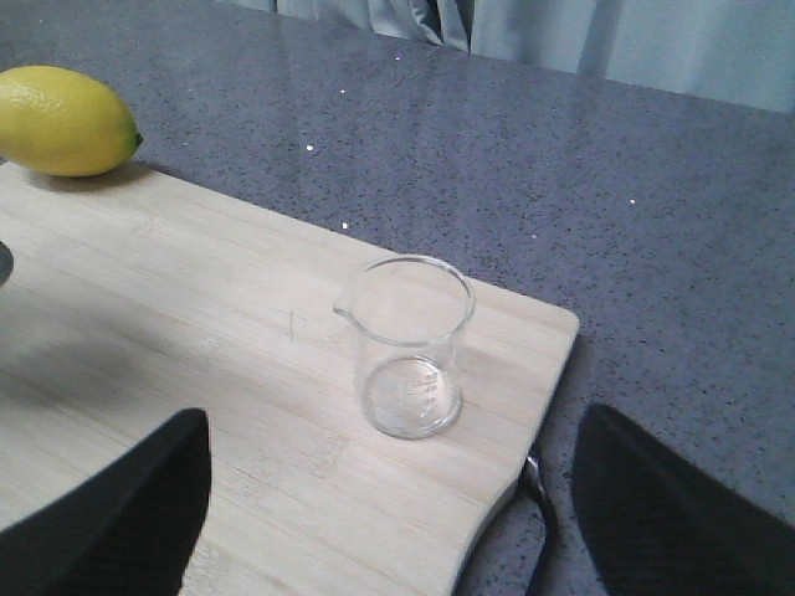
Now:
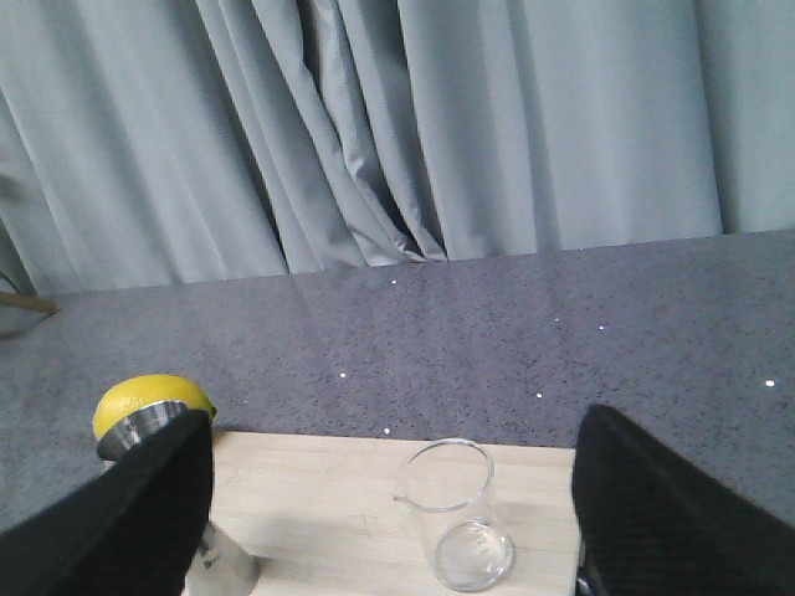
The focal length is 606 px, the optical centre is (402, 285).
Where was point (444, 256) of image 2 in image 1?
[466, 46]
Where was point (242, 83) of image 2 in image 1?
out of view
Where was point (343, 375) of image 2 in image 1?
[310, 148]
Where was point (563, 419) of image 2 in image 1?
[555, 270]
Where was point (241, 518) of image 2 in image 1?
[142, 274]
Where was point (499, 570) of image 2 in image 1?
[438, 422]
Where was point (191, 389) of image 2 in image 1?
[115, 103]
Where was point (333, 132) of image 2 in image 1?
out of view
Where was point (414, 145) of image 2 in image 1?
out of view
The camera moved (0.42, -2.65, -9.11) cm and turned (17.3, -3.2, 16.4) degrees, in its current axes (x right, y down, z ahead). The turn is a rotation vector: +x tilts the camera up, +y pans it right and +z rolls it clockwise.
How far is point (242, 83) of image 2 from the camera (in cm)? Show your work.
In image 1: out of view, so can't triangulate
Depth ≈ 70.0 cm
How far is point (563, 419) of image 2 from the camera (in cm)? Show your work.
In image 1: (555, 270)
Lens distortion: small
With the camera's turn undone = (555, 270) rotated by (-17.3, 3.2, -16.4) degrees = (612, 405)
Disparity in x = 612 − 563 = 49 px
Pixels from centre = 612 − 402 = 210 px
Depth = (focal length × move right − pixels from centre × move ahead) ÷ disparity = (606 × 0.42 − 210 × (-9.11)) ÷ 49 = (254.52 − (-1913.1)) ÷ 49 = 2167.62 ÷ 49 = 44.2 cm
